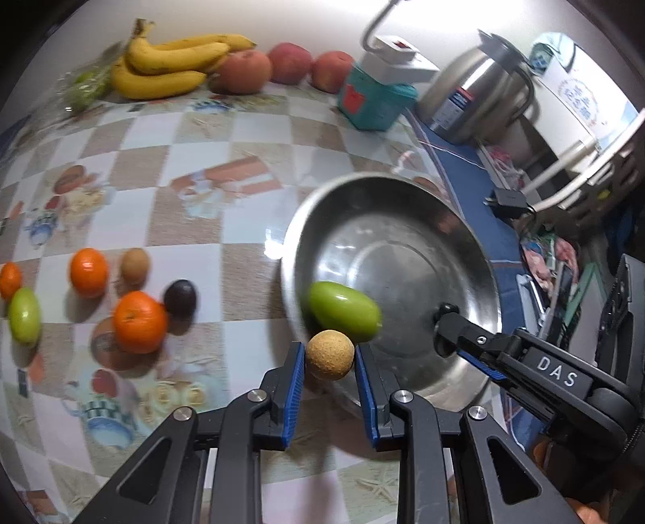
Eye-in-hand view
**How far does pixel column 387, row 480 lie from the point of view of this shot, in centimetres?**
I'd estimate 15.6 centimetres.

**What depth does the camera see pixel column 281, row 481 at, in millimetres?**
Its depth is about 135 millimetres.

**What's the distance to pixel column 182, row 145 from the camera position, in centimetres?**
It's about 19.5 centimetres away.

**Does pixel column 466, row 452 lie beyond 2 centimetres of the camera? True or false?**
true

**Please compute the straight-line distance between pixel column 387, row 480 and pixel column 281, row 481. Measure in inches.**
I'd say 3.5 inches.

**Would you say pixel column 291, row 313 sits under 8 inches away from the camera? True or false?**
true

